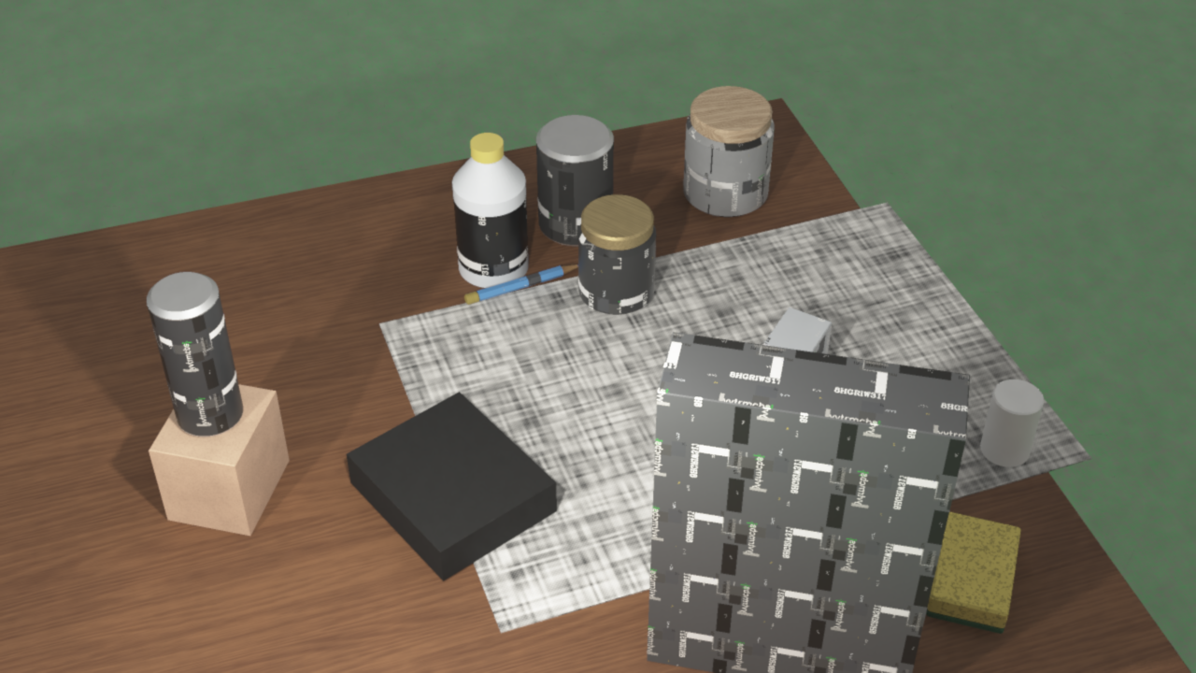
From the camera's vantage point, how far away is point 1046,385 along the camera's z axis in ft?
8.676

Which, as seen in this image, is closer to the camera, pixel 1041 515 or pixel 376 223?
pixel 1041 515

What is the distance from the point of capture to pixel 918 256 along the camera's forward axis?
1.568 meters

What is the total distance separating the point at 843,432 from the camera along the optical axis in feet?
3.326

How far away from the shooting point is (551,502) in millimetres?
1316

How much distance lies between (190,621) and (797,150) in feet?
2.654

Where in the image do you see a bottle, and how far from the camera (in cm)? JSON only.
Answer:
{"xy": [491, 215], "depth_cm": 147.4}

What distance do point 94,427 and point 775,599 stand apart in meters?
0.631

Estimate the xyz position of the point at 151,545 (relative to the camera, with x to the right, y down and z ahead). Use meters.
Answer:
(-0.362, 0.170, 1.304)

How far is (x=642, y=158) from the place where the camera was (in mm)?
1686

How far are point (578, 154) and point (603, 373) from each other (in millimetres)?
213

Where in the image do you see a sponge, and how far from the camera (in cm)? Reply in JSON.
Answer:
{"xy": [975, 573], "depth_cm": 125.3}

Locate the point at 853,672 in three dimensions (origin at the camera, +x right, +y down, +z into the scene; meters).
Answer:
(0.188, 0.247, 1.179)

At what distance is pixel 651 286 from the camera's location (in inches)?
59.11

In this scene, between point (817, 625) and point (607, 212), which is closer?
point (817, 625)

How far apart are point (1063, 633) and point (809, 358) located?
0.366 meters

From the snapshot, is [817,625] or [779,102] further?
[779,102]

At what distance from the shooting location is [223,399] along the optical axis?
1253 millimetres

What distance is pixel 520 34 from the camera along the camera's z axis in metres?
3.413
